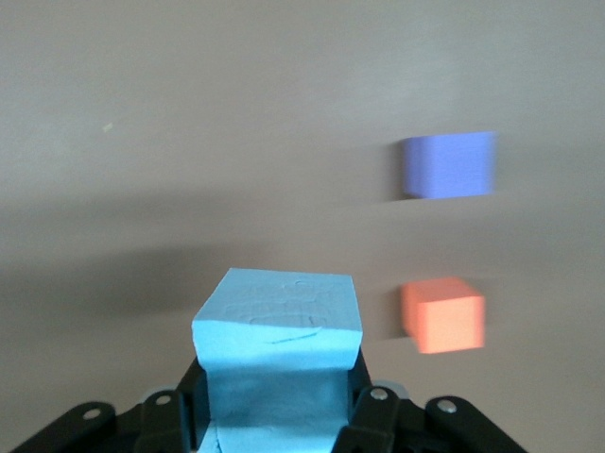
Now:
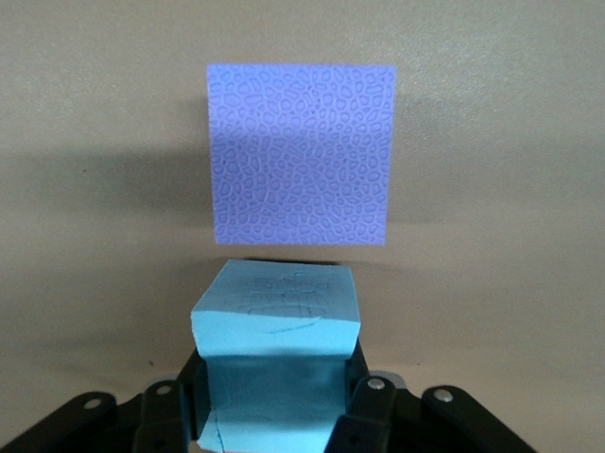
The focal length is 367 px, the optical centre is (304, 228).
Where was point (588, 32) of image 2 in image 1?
[554, 100]
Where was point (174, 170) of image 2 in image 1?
[385, 172]
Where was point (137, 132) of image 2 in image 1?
[370, 157]
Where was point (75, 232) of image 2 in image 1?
[339, 205]
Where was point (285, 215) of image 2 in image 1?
[460, 182]
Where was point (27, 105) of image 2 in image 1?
[324, 149]
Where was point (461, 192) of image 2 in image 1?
[508, 171]
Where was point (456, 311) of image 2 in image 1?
[508, 227]
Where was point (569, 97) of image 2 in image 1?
[550, 126]
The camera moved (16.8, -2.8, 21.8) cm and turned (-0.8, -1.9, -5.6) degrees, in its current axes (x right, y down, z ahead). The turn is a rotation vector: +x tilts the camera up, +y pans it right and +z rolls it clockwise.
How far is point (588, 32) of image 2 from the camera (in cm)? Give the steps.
Same point in image 1: (554, 100)
Lens distortion: small
With the camera's turn undone = (554, 100) rotated by (0.8, 1.9, 5.6) degrees = (585, 117)
Disparity in y = 117 − 32 = 85 px
Pixels from centre = 117 − 228 = -111 px
Depth = (focal length × move down − pixels from centre × move ahead) / disparity = (367 × (-2.8) − (-111) × 21.8) / 85 = (-1027.6 − (-2419.8)) / 85 = 1392.2 / 85 = 16.4 cm
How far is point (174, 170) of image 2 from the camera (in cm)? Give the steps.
Same point in image 1: (385, 172)
Lens distortion: small
With the camera's turn undone = (385, 172) rotated by (0.8, 1.9, 5.6) degrees = (403, 175)
Disparity in x = 403 − 174 = 229 px
Pixels from centre = 403 − 304 = 99 px
Depth = (focal length × move right − pixels from centre × move ahead) / disparity = (367 × 16.8 − 99 × 21.8) / 229 = (6165.6 − 2158.2) / 229 = 4007.4 / 229 = 17.5 cm
